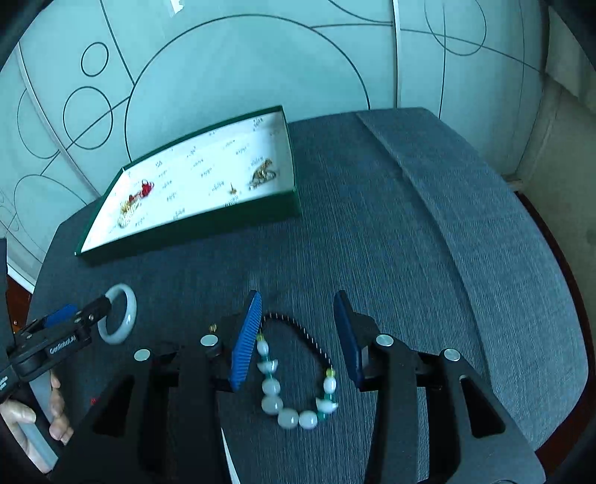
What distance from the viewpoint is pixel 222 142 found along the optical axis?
33.9 centimetres

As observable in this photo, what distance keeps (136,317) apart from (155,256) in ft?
0.241

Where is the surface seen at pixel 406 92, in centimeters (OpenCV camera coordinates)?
(21.6, -29.4, 34.7)

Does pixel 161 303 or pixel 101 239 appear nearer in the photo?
pixel 161 303

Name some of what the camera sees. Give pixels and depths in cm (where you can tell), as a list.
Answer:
- pale jade bangle [127,317]
- grey fabric cushion [428,242]: 17.4 cm
- gold chain [263,172]
- beaded bracelet [294,387]
- red cord [146,188]
- small gold stud [212,328]

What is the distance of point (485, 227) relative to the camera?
169mm

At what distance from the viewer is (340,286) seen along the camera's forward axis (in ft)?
0.550

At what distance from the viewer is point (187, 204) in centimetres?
26.0

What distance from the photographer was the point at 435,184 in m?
0.211

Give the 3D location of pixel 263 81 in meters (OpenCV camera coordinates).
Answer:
(-0.057, -0.266, 0.314)

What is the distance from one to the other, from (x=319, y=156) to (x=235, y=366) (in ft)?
0.829

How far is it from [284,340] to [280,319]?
16mm

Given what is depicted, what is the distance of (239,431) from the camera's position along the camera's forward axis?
0.113m

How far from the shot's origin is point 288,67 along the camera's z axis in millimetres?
299

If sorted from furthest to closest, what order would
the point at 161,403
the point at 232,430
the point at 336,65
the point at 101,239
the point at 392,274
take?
the point at 336,65, the point at 101,239, the point at 392,274, the point at 232,430, the point at 161,403

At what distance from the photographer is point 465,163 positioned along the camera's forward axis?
0.224 m

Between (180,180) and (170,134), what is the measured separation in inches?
5.51

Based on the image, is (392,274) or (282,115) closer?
(392,274)
